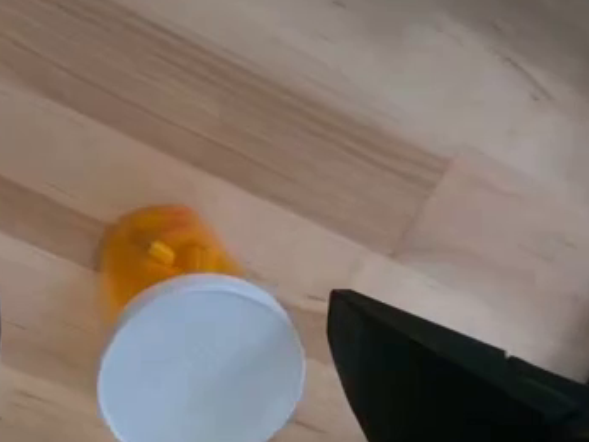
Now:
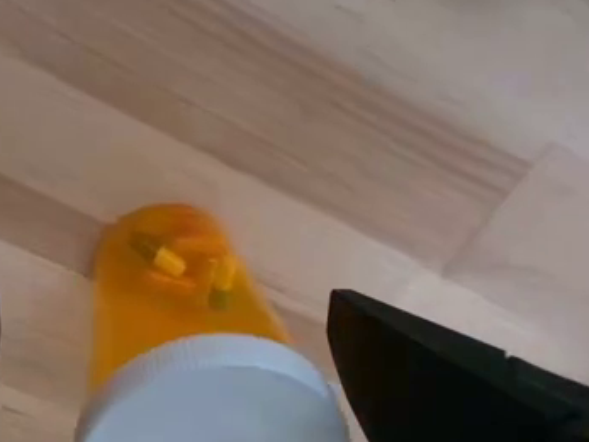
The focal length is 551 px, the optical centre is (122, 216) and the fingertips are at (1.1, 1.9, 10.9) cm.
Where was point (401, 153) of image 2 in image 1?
[345, 157]
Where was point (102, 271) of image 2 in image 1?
[107, 264]
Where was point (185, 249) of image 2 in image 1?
[175, 241]
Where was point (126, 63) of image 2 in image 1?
[120, 93]
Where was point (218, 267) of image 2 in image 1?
[202, 256]
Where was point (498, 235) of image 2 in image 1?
[430, 222]
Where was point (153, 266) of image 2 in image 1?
[148, 255]
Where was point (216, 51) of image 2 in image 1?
[192, 82]
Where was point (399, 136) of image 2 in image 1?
[342, 144]
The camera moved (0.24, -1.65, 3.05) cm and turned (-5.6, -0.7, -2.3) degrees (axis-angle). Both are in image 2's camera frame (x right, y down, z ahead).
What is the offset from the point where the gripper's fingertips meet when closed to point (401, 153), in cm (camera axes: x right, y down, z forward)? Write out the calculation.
Match in image 1: (345, 157)
Lens distortion: small
Corrected for the turn = (345, 157) rotated by (5.6, 0.7, 2.3) degrees = (360, 111)
Shift in y = 111 - 153 = -42 px
Pixels from centre = 111 - 216 = -105 px
Depth = (focal length * move down - pixels from centre * move ahead) / shift = (551 * (-1.65) - (-105) * 3.05) / (-42) = (-909.15 - (-320.25)) / (-42) = -588.9 / (-42) = 14.0 cm
Right of the camera = (x - centre x) * depth / focal length = (401 - 122) * 14.0 / 551 = 7.1 cm
Down from the camera = (y - centre y) * depth / focal length = (153 - 216) * 14.0 / 551 = -1.6 cm
Offset = (right, down, depth) - fingertips = (7.1, -1.6, 14.0) - (1.1, 1.9, 10.9) = (6.0, -3.5, 3.1) cm
Is that point where the fingertips would close? no
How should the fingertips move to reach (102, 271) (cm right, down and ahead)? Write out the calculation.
Match in image 1: (107, 264)
Lens distortion: small
Corrected for the turn = (107, 264) rotated by (5.6, 0.7, 2.3) degrees = (113, 210)
Shift in y = 210 - 271 = -61 px
Pixels from centre = 210 - 216 = -6 px
Depth = (focal length * move down - pixels from centre * move ahead) / shift = (551 * (-1.65) - (-6) * 3.05) / (-61) = (-909.15 - (-18.3)) / (-61) = -890.85 / (-61) = 14.6 cm
Right of the camera = (x - centre x) * depth / focal length = (102 - 122) * 14.6 / 551 = -0.5 cm
Down from the camera = (y - centre y) * depth / focal length = (271 - 216) * 14.6 / 551 = 1.5 cm
Offset = (right, down, depth) - fingertips = (-0.5, 1.5, 14.6) - (1.1, 1.9, 10.9) = (-1.6, -0.4, 3.7) cm
Is that point where the fingertips would close? no
